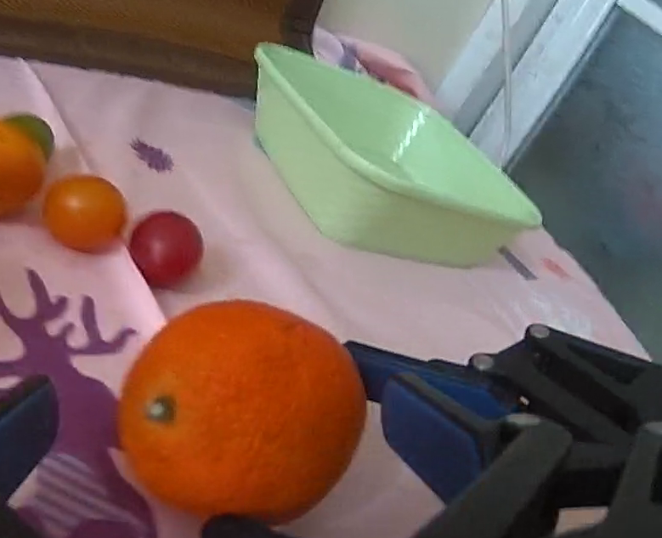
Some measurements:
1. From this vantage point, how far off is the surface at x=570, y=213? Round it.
27 inches.
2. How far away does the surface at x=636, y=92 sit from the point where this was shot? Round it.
24 inches.
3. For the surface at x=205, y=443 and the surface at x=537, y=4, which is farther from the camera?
The surface at x=537, y=4.
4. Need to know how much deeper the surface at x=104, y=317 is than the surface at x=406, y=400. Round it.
3 inches.
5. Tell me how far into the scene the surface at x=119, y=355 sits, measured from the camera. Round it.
8 inches.
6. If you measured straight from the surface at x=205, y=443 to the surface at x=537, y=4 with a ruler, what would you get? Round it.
28 inches.
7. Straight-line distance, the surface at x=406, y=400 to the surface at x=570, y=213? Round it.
24 inches.
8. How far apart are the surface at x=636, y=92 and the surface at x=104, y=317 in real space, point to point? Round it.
24 inches.
